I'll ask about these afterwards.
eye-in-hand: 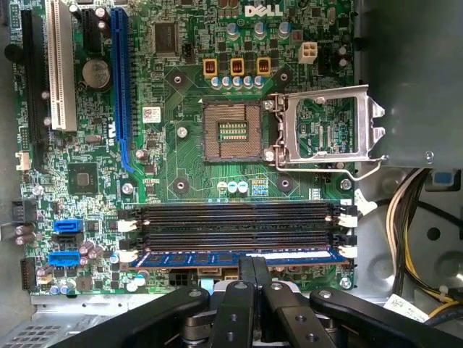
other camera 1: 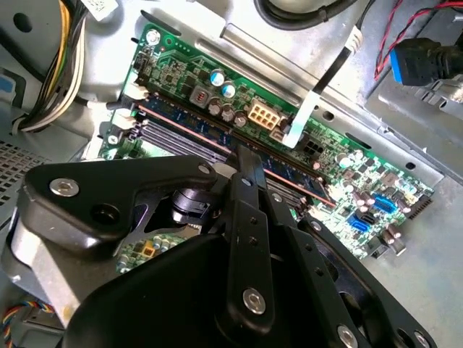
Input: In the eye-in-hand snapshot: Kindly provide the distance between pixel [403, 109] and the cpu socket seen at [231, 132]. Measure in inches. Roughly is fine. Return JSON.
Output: {"result_in": 4}
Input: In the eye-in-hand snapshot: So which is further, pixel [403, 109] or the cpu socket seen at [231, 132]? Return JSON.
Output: {"result": "cpu socket seen at [231, 132]"}
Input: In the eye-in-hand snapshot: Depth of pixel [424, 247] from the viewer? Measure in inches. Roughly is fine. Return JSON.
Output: {"result_in": 8}
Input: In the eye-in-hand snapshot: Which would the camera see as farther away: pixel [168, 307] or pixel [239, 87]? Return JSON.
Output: {"result": "pixel [239, 87]"}
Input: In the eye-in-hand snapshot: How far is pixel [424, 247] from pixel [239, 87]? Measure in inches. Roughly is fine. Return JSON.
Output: {"result_in": 7}
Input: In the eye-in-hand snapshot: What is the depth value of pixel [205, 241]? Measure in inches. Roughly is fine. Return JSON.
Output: {"result_in": 8}
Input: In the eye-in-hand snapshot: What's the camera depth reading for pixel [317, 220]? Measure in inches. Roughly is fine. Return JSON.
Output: {"result_in": 8}
